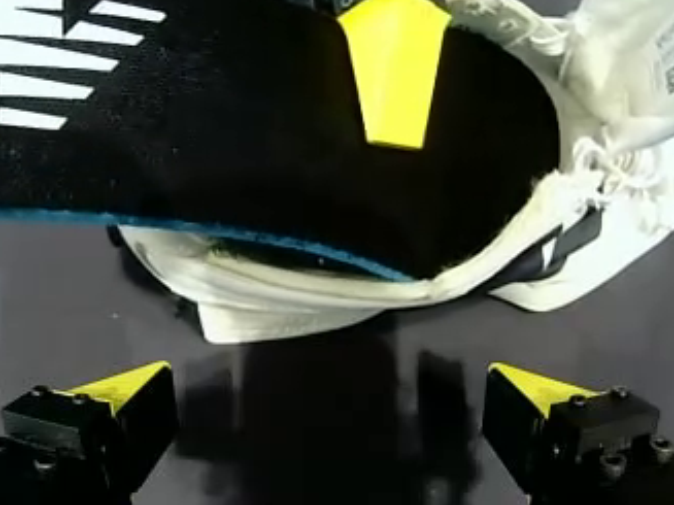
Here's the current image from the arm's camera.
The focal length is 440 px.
Q1. Measured from the camera, is the insole @ [174, 104] farther than the point at [485, 501]?
A. Yes B. No
A1. B

Q2. The insole @ [174, 104] and the point at [330, 159]: distance?
A. 0.037 meters B. 0.022 meters
A2. A

Q3. What's the distance to the point at [400, 60] from the camera position?
A. 0.046 meters B. 0.093 meters
A3. B

Q4. Give me the range from the camera to the point at [330, 159].
A. 0.094 meters B. 0.064 meters C. 0.139 meters D. 0.203 meters
A4. A

Q5. What depth does the camera see the point at [281, 320] at?
A. 0.100 meters B. 0.179 meters C. 0.055 meters D. 0.322 meters
A5. B

Q6. Camera-to-point at [283, 483] range?
A. 0.113 meters B. 0.176 meters C. 0.046 meters D. 0.072 meters
A6. B

Q7. How far does the point at [644, 392] lie from the point of view of this shot?
A. 0.191 meters B. 0.032 meters C. 0.058 meters D. 0.106 meters
A7. A

Q8. What's the straight distance from the point at [283, 483] over to the point at [485, 501]?
A. 0.187 meters B. 0.095 meters
A8. B

